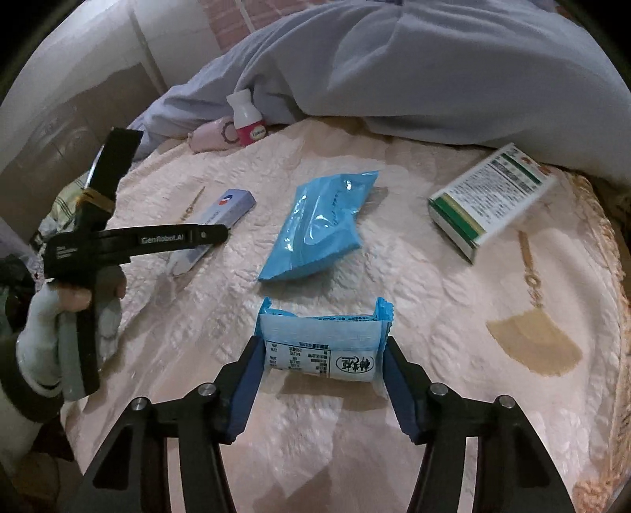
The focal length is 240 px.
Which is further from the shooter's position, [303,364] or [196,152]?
[196,152]

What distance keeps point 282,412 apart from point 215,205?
228 millimetres

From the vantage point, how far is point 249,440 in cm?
11.5

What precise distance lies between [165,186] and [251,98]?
0.23 metres

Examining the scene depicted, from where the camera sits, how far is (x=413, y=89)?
0.15m

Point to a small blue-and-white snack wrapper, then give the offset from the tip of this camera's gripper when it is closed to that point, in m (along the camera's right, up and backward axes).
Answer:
(321, 343), offset (0.001, 0.008, 0.025)

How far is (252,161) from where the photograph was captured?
0.30 metres

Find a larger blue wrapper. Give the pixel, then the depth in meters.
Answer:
(318, 225), 0.169 meters

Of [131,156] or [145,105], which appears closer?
[131,156]

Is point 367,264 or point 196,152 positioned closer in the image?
point 367,264

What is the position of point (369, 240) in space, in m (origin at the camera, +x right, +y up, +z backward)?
(0.039, 0.029, -0.179)

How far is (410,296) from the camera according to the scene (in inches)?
5.63

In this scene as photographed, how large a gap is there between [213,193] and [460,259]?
30.0 cm

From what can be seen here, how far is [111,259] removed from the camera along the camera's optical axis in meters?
0.12

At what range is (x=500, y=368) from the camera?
0.318 ft

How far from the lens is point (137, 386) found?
0.510 ft

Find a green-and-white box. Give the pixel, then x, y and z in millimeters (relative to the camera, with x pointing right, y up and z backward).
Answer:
(489, 197), at (113, 54, -125)

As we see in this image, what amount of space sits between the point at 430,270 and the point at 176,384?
0.20m

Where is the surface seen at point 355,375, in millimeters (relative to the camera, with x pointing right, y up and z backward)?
(17, -42, -100)

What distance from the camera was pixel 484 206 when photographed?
0.411ft
